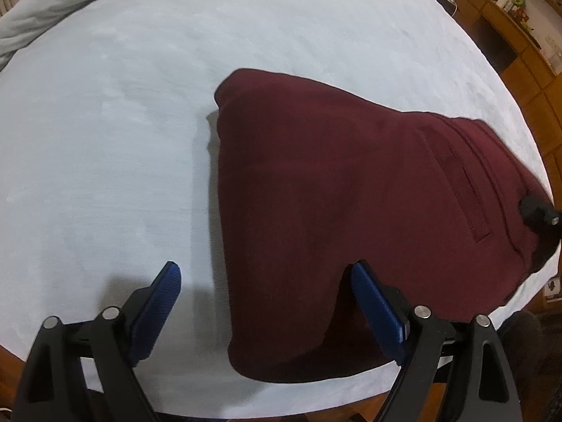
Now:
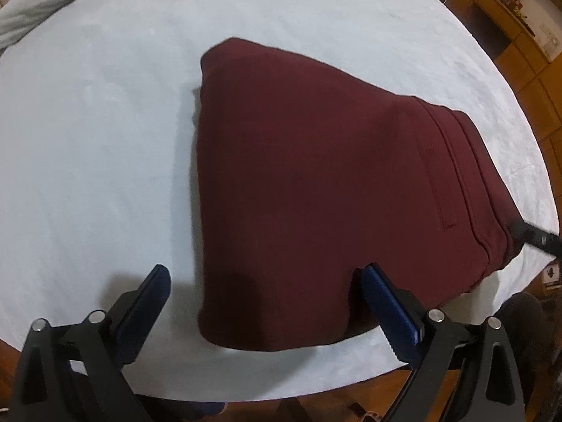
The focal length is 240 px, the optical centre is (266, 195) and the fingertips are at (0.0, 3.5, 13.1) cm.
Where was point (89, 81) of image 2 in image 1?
[106, 96]
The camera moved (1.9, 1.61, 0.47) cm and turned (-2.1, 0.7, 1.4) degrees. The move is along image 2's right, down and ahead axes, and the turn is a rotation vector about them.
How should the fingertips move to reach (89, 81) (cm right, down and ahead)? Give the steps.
Same point in image 1: (106, 96)
Lens distortion: too large to triangulate
Estimated depth: about 19.5 cm
Right of the camera: about -20.2 cm
Down from the camera: about -13.1 cm
From the fingertips = (right, down, depth) - fingertips = (-20.2, -13.1, 19.5) - (0.0, 3.5, 13.1) = (-20.2, -16.6, 6.4) cm
Between the fingers? no
